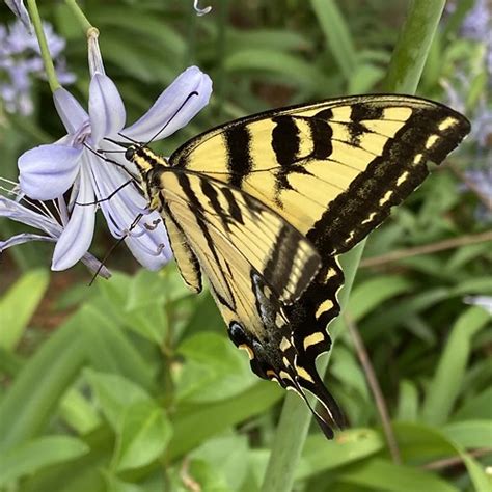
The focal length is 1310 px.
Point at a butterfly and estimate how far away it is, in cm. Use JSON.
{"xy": [291, 217], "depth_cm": 22.8}
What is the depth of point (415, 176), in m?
0.218
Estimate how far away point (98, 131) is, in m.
0.209
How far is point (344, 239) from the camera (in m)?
0.223
